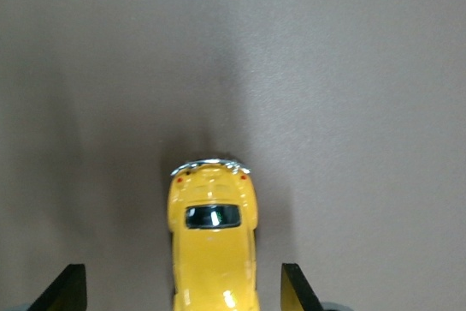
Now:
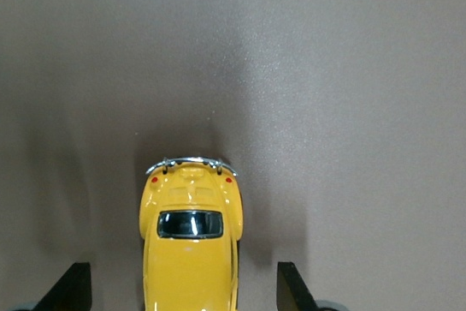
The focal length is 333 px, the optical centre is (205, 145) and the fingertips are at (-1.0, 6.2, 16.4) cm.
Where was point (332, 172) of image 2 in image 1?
[334, 166]
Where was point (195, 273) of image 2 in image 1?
[218, 255]
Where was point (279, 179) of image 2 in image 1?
[287, 175]
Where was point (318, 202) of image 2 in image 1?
[323, 193]
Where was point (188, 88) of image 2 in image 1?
[192, 91]
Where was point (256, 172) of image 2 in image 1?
[266, 169]
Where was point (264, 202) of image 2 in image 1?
[275, 195]
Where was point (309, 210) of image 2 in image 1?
[315, 201]
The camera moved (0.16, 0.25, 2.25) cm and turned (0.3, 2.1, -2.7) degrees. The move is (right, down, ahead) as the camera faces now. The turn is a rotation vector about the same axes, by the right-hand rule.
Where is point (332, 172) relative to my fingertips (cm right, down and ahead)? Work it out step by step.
Same point in image 1: (334, 166)
Lens distortion: small
Corrected for the turn = (334, 166) rotated by (-0.3, -2.1, 2.7) degrees = (319, 173)
Disparity in x = 319 - 332 = -13 px
Pixels from centre = 319 - 205 = 114 px
Depth = (focal length × move right - pixels from centre × move ahead) / disparity = (333 × 0.16 - 114 × 2.25) / (-13) = (53.28 - 256.5) / (-13) = -203.22 / (-13) = 15.6 cm
Right of the camera = (x - centre x) × depth / focal length = (332 - 205) × 15.6 / 333 = 5.9 cm
Down from the camera = (y - centre y) × depth / focal length = (172 - 145) × 15.6 / 333 = 1.3 cm
From the fingertips = (right, down, depth) - fingertips = (5.9, 1.3, 15.6) - (-1.0, 6.2, 16.4) = (6.9, -4.9, -0.8) cm
Between the fingers? no
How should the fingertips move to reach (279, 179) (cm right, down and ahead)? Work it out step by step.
Same point in image 1: (287, 175)
Lens distortion: small
Corrected for the turn = (287, 175) rotated by (-0.3, -2.1, 2.7) degrees = (273, 180)
Disparity in x = 273 - 279 = -6 px, too small to triangulate
Estimated depth ≈ 15.6 cm
Right of the camera = (x - centre x) × depth / focal length = (279 - 205) × 15.6 / 333 = 3.5 cm
Down from the camera = (y - centre y) × depth / focal length = (179 - 145) × 15.6 / 333 = 1.6 cm
From the fingertips = (right, down, depth) - fingertips = (3.5, 1.6, 15.6) - (-1.0, 6.2, 16.4) = (4.5, -4.6, -0.8) cm
Between the fingers? no
